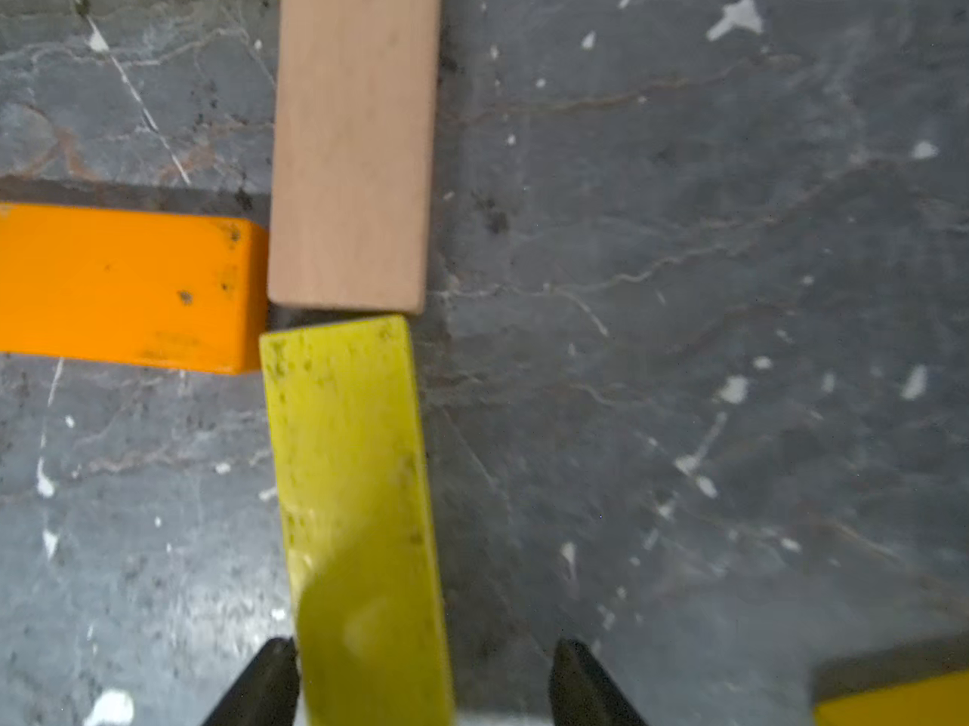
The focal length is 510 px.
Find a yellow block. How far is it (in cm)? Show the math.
Position in the image: (334, 371)
Edge pixels: (288, 571), (435, 553)
Apparent span = sqrt((435 - 288)^2 + (571 - 553)^2) = 148 px
Actual span: about 2.9 cm
Distance from the camera = focal length * actual span / apparent span = 510 * 2.9 / 148 = 10.0 cm
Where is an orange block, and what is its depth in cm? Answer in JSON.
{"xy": [123, 287], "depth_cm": 9.8}
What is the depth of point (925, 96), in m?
0.104
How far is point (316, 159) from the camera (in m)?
0.095
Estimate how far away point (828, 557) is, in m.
0.108
